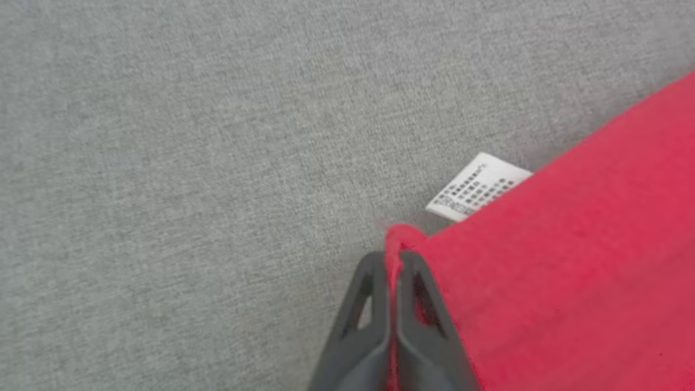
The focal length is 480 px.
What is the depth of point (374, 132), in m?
0.178
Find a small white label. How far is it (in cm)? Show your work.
Position in the image: (474, 187)
Opposite edges: (432, 212), (508, 162)
Apparent size = sqrt((508 - 432)**2 + (212 - 162)**2) = 91 px
Real size ~ 3.4 cm
Distance from the camera = focal length * real size / apparent size = 480 * 3.4 / 91 = 17.9 cm
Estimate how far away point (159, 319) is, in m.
0.153
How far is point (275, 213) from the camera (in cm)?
16.6
